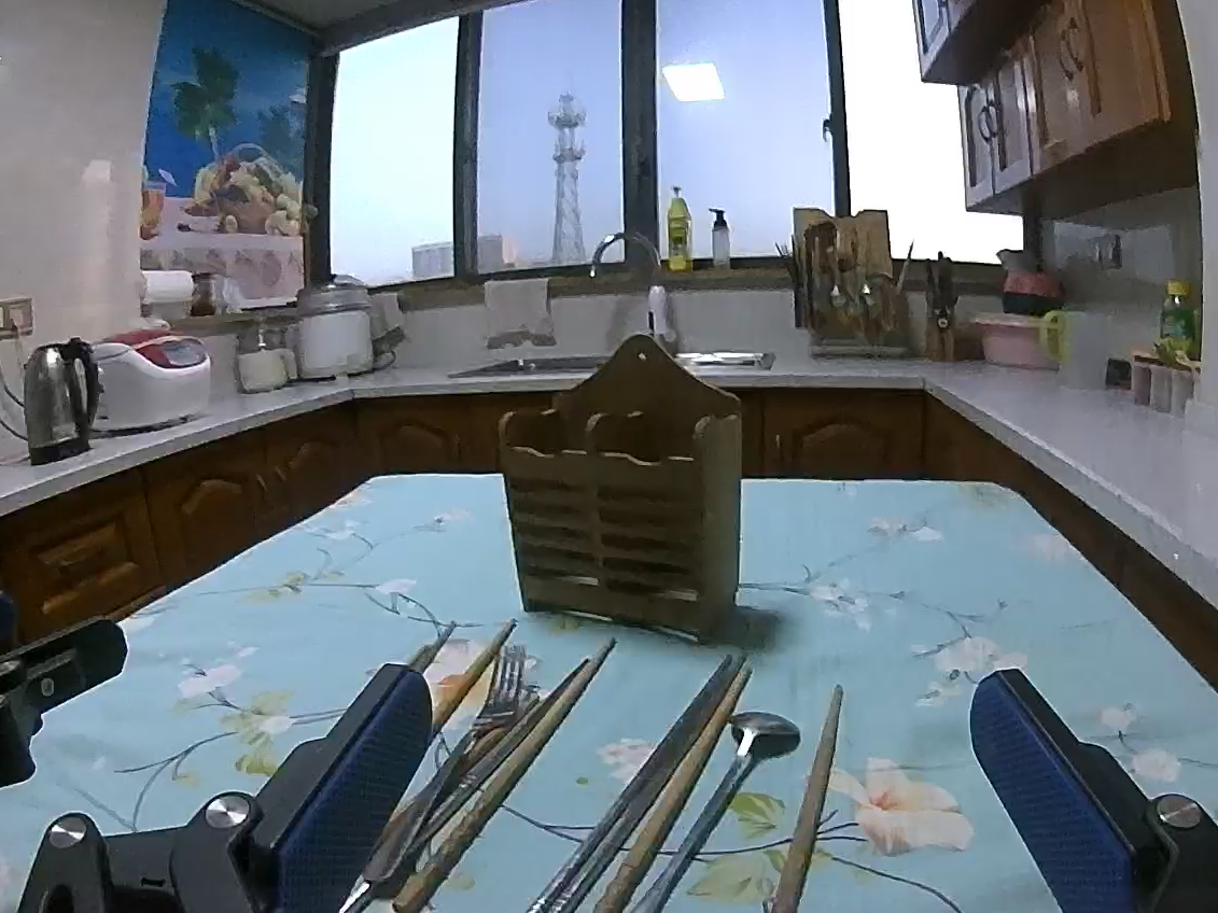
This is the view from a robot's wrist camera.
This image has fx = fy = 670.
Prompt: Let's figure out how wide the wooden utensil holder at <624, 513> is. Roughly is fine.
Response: 16 cm

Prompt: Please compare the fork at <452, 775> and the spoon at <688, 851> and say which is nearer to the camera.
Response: the spoon

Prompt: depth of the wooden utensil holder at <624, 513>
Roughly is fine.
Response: 41 cm

